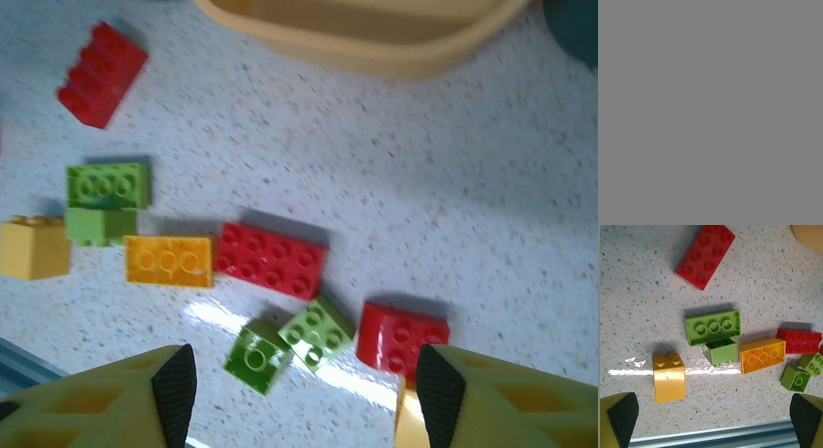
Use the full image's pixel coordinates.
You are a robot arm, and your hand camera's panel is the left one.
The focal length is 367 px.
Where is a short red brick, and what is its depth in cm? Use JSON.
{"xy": [402, 336], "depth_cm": 19.4}
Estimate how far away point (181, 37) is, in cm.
24.5
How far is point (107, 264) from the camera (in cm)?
27.1
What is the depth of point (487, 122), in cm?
19.5
